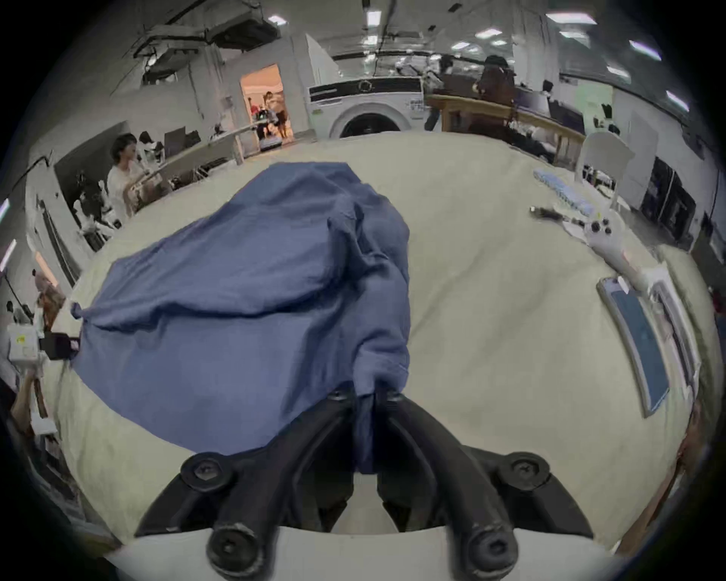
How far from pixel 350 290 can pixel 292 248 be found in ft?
0.25

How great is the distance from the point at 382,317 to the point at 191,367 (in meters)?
0.15

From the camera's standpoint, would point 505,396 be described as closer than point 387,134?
Yes

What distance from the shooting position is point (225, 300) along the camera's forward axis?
15.2 cm

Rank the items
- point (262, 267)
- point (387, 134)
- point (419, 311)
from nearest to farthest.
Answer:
1. point (419, 311)
2. point (262, 267)
3. point (387, 134)

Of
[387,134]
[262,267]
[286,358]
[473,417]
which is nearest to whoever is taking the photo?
[473,417]

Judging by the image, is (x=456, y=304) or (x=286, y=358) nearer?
(x=286, y=358)

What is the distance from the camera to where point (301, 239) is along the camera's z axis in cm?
19.4

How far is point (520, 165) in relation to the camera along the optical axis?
1.229 ft

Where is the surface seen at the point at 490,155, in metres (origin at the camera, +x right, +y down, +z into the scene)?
(0.333, -0.352, 0.423)

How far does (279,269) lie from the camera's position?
6.64 inches

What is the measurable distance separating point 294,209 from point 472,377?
0.23 meters

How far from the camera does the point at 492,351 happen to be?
11.9 cm

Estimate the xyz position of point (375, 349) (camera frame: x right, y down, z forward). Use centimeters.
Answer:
(0.7, 3.2, 11.5)

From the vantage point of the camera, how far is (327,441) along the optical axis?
0.07 metres

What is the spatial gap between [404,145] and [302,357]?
1.988ft

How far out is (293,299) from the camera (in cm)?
14.8

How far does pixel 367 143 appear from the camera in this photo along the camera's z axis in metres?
0.57

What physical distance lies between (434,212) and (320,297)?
0.17m

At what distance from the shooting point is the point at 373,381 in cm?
10.3

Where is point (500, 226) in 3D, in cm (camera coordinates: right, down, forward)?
(15.4, -7.2, 20.3)

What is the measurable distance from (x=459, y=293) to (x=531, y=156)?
2.398 ft

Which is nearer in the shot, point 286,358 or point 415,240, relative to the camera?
point 286,358
